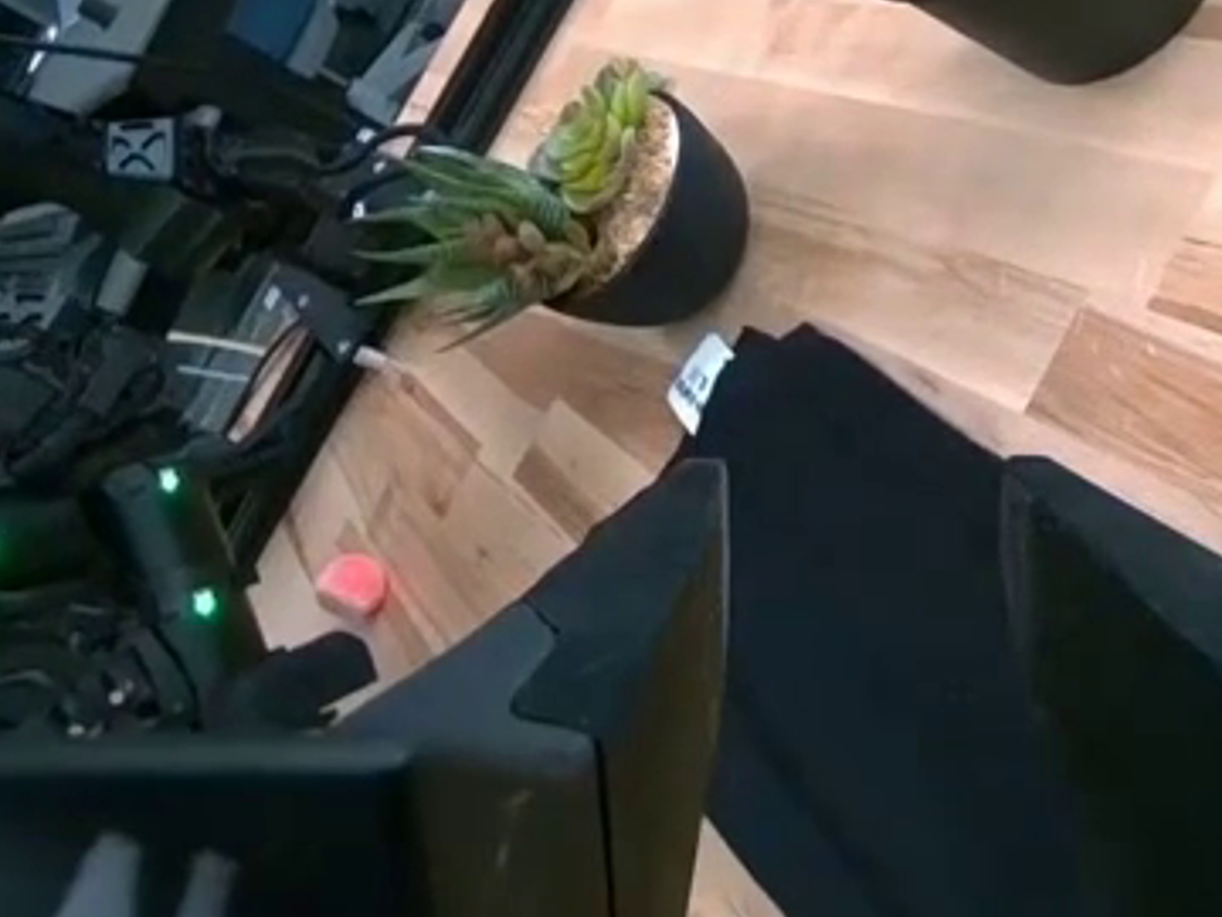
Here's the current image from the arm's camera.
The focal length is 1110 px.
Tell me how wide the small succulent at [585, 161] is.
61 mm.
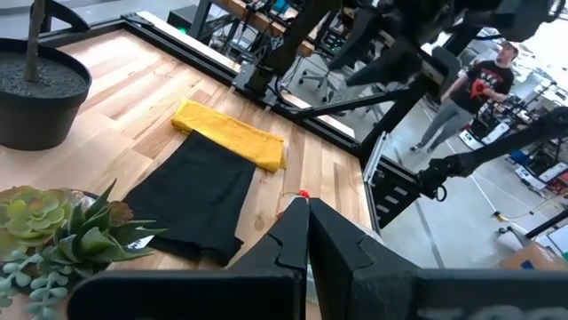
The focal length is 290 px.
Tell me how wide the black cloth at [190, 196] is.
150 mm.
